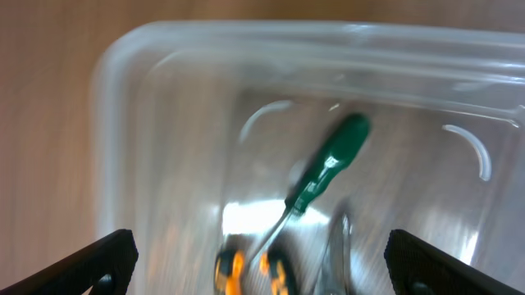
Question: Align with the green screwdriver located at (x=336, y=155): left or right? Use a full sentence.
Answer: In the photo, the green screwdriver is found to the right of the gripper.

Question: With 4 cm more along my pointing direction, would I still be short of the green screwdriver?
Answer: yes

